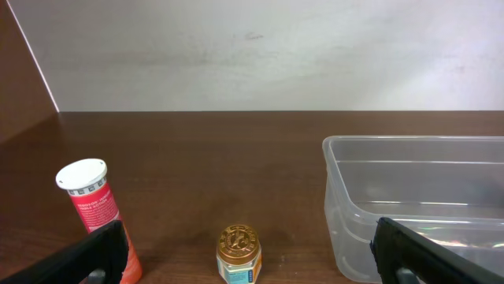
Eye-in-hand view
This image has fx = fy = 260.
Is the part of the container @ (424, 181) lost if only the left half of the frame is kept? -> yes
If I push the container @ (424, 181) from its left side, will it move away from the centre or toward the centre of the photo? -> away from the centre
